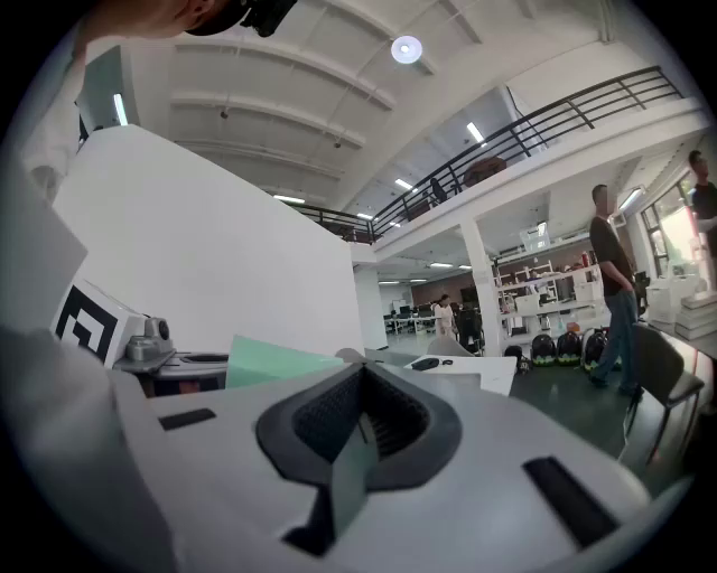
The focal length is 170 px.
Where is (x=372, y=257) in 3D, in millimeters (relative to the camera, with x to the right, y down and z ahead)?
(242, -664, 4400)

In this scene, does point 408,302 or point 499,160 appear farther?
point 408,302

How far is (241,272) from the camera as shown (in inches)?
49.64

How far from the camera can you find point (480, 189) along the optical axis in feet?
7.027

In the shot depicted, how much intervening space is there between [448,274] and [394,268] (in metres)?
2.347

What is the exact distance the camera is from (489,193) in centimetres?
209.7

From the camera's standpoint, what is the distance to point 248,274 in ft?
4.264

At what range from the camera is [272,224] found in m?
1.542

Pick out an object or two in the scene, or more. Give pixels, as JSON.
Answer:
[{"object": "cup", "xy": [275, 365]}]

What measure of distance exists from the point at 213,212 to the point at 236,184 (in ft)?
1.387

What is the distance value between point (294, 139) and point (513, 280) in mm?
6345

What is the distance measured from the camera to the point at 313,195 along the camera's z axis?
6.649m

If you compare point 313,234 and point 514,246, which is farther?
point 514,246

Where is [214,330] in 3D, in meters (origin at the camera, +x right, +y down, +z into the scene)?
(-1.137, 0.365, 1.019)

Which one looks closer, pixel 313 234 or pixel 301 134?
pixel 313 234

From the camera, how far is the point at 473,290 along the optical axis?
580.1 cm

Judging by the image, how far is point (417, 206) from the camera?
3.632 metres

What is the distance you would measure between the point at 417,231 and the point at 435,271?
359.9 cm
